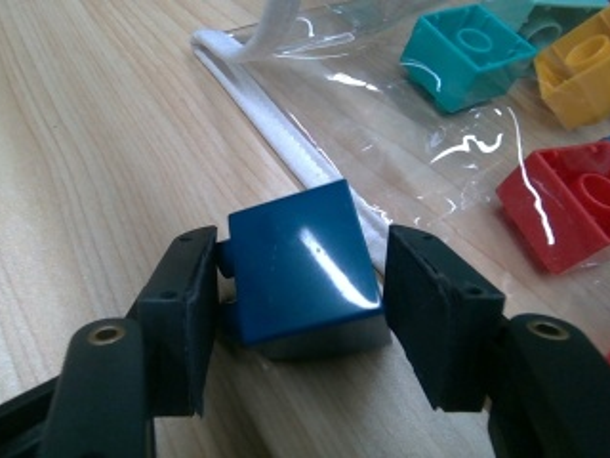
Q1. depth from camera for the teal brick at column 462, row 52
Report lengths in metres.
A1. 0.14 meters

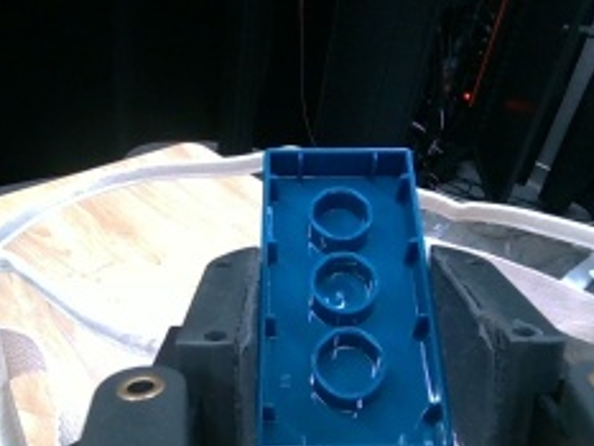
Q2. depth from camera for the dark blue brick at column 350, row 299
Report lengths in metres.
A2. 0.10 meters

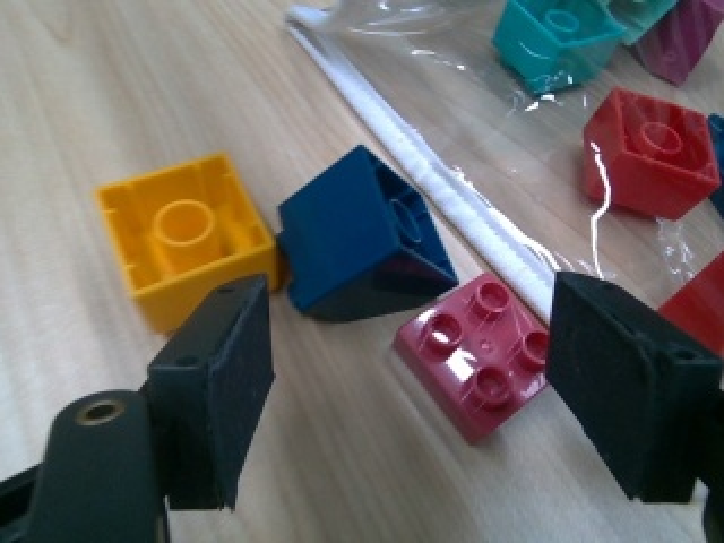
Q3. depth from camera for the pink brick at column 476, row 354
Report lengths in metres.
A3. 0.12 meters

